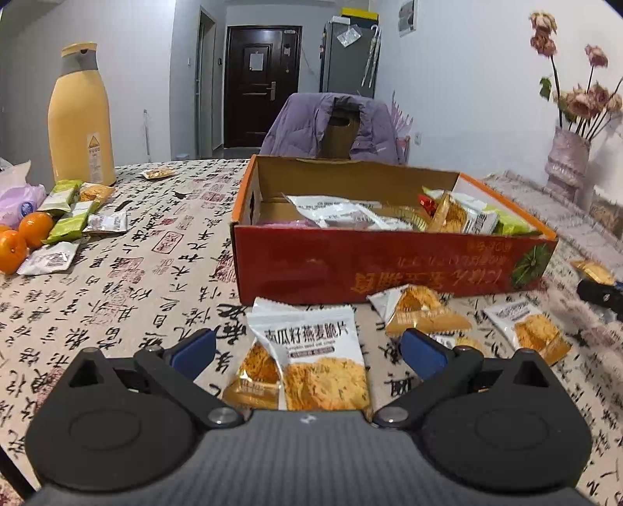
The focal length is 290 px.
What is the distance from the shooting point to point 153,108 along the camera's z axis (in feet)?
7.001

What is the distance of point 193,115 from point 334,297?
3.448 meters

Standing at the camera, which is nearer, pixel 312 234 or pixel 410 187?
pixel 312 234

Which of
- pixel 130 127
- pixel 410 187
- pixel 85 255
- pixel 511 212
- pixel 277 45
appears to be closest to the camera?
pixel 85 255

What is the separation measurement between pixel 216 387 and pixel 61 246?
0.875 ft

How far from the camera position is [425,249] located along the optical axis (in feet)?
0.690

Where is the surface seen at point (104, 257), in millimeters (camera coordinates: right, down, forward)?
(-226, -3, 263)

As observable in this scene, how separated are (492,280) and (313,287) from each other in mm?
177

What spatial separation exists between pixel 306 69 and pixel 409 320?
15.778 feet

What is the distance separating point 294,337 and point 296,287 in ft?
0.214

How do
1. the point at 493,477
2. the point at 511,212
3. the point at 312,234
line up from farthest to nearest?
the point at 511,212 > the point at 312,234 > the point at 493,477

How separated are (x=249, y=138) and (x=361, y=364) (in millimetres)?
4809

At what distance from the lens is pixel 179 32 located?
76.15 inches

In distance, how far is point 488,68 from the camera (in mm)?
936

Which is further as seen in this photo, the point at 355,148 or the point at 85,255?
the point at 355,148

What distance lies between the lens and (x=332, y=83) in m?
2.626

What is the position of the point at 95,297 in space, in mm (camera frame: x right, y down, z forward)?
(-192, 34, 210)

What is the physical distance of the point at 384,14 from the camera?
2.082 meters

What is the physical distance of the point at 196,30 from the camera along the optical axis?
7.626 feet

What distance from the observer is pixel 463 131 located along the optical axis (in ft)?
4.120

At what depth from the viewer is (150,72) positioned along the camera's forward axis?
1.940 m

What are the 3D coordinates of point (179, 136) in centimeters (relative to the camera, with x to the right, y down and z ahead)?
(-132.6, -126.5, 257.8)

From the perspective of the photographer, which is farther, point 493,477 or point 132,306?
point 132,306
